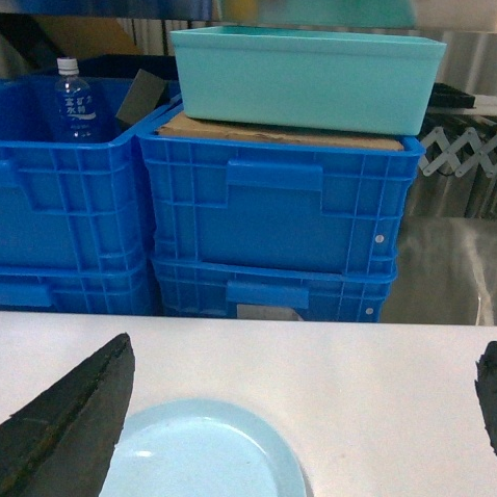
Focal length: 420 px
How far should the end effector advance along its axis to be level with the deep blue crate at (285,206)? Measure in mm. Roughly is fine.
371 millimetres.
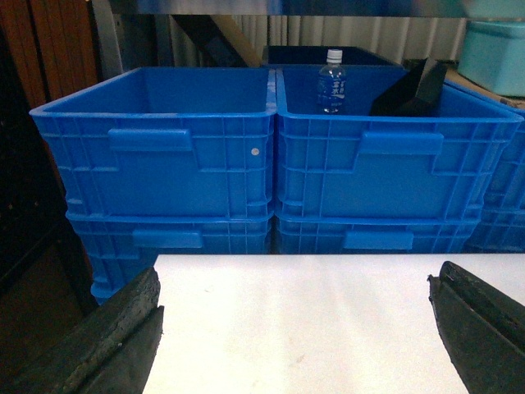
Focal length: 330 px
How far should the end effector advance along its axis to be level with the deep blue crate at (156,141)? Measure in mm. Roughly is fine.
318 millimetres.
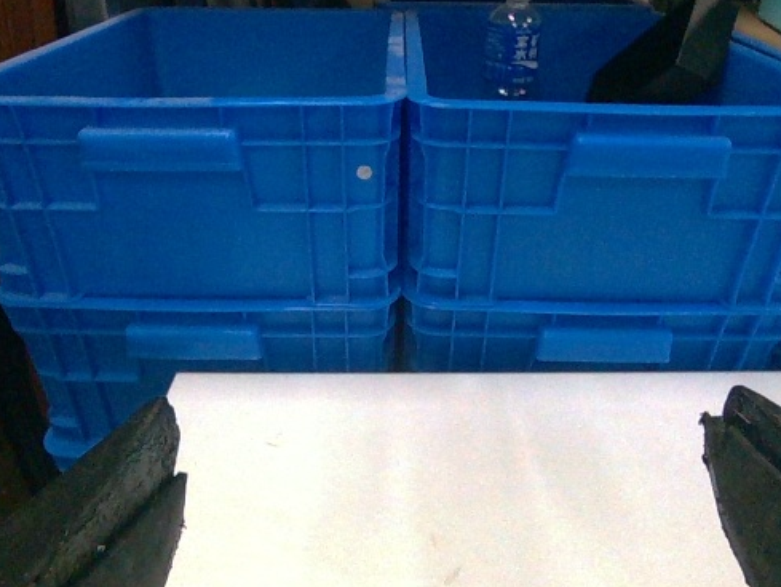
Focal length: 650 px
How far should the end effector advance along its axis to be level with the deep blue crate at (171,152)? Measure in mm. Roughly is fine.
319 millimetres.
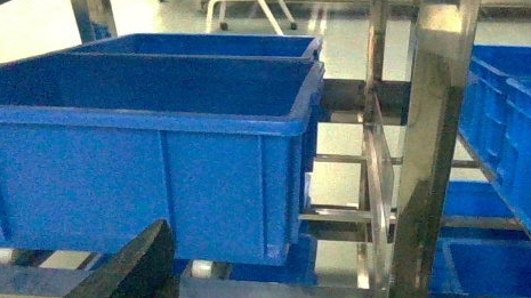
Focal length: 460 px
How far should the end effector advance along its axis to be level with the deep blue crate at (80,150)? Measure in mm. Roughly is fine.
314 millimetres.
